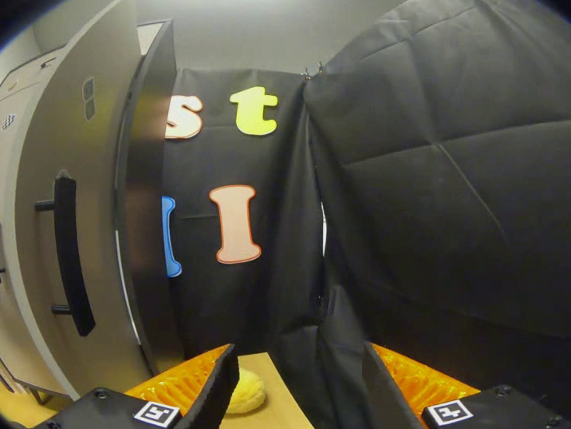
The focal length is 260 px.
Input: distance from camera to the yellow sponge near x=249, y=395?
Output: Roughly 48.1 cm
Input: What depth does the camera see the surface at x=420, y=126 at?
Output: Roughly 50.5 cm
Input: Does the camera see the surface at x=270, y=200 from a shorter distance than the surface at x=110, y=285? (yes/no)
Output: No
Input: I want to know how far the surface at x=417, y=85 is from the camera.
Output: Roughly 49.6 cm
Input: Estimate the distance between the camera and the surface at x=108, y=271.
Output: Roughly 30.3 cm
